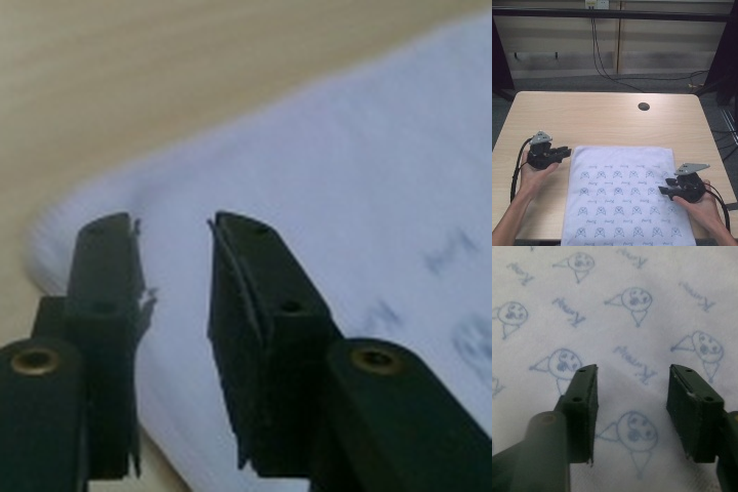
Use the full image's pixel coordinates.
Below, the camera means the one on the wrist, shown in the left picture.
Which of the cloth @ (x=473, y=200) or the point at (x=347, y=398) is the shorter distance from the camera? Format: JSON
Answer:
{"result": "point at (x=347, y=398)"}
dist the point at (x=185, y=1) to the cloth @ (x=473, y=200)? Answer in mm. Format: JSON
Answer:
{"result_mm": 155}
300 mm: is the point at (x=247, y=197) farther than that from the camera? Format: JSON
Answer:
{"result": false}
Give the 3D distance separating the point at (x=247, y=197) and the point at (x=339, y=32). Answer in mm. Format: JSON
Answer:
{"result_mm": 137}
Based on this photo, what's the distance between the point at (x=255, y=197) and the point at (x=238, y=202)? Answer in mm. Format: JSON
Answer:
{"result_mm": 8}
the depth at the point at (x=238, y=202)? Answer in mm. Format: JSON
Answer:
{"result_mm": 221}
